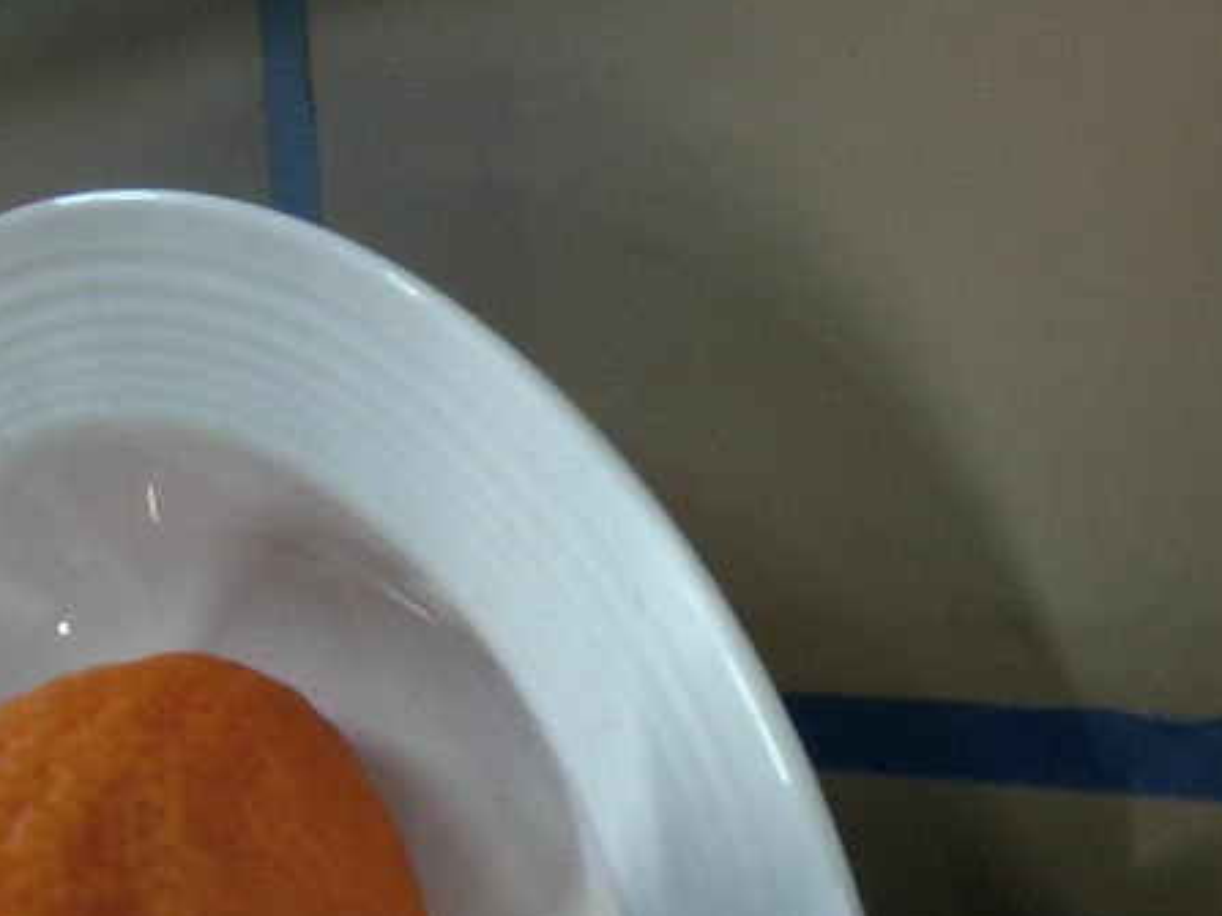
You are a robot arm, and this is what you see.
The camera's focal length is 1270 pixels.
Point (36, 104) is 0.0 cm above the table.
